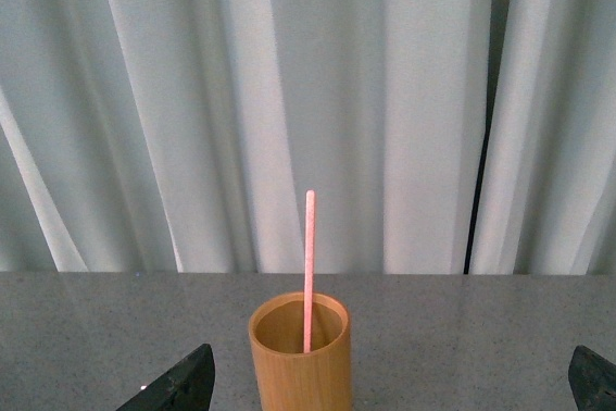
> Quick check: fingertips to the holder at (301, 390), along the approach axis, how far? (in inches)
Roughly 6.3 inches.
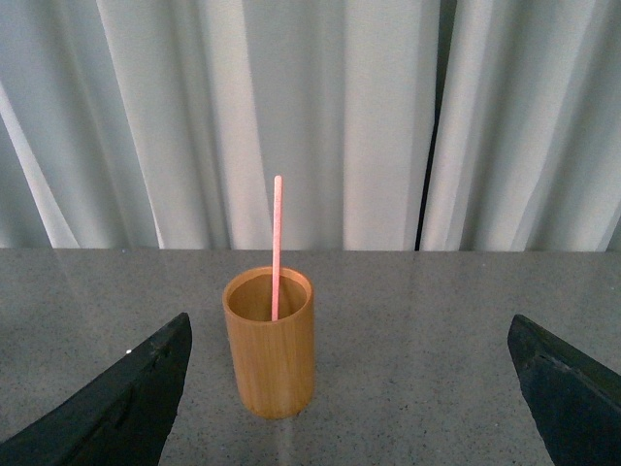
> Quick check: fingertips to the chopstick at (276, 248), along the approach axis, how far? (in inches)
Roughly 9.4 inches.
